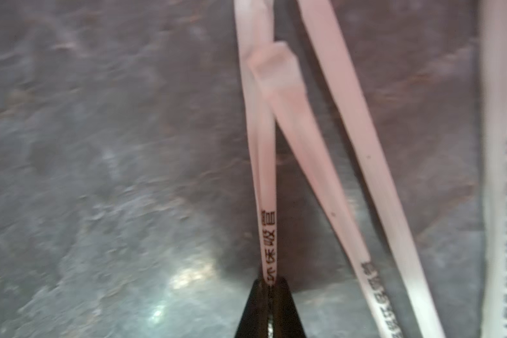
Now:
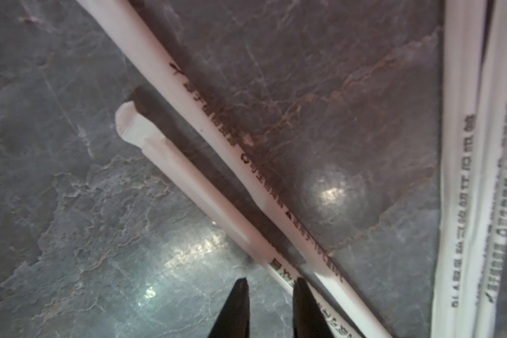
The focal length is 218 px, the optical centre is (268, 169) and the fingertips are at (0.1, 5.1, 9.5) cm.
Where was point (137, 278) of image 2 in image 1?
[156, 305]
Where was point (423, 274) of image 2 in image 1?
[466, 304]
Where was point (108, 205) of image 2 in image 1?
[130, 227]
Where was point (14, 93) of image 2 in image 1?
[45, 117]
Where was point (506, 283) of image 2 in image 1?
out of view
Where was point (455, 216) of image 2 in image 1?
[503, 246]
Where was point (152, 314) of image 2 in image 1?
out of view
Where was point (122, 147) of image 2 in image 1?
[147, 169]
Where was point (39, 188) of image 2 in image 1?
[63, 210]
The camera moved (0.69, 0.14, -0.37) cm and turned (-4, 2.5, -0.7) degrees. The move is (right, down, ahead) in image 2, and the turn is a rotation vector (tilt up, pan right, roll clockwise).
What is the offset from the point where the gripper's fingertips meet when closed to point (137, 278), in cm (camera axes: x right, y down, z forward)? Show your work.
In image 1: (156, 305)
Lens distortion: small
Without the rotation = (156, 305) rotated by (4, -2.5, 0.7) degrees = (147, 286)
Disparity in x = 147 - 137 = 10 px
Pixels from centre = 147 - 268 = -121 px
Depth = (focal length × move right - pixels from centre × move ahead) / disparity = (218 × 0.69 - (-121) × (-0.37)) / 10 = (150.42 - 44.77) / 10 = 105.65 / 10 = 10.6 cm
Right of the camera ≈ -6.5 cm
Down from the camera ≈ 4.9 cm
From the fingertips = (right, down, depth) - fingertips = (-6.5, 4.9, 10.6) - (0.1, 5.1, 9.5) = (-6.6, -0.2, 1.1) cm
Between the fingers? no
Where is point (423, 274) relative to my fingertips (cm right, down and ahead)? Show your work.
In image 1: (466, 304)
Lens distortion: small
Without the rotation = (466, 304) rotated by (4, -2.5, 0.7) degrees = (441, 282)
Disparity in x = 441 - 423 = 18 px
Pixels from centre = 441 - 268 = 173 px
Depth = (focal length × move right - pixels from centre × move ahead) / disparity = (218 × 0.69 - 173 × (-0.37)) / 18 = (150.42 - (-64.01)) / 18 = 214.43 / 18 = 11.9 cm
Right of the camera ≈ 8.5 cm
Down from the camera ≈ 5.4 cm
From the fingertips = (right, down, depth) - fingertips = (8.5, 5.4, 11.9) - (0.1, 5.1, 9.5) = (8.4, 0.3, 2.4) cm
Between the fingers? no
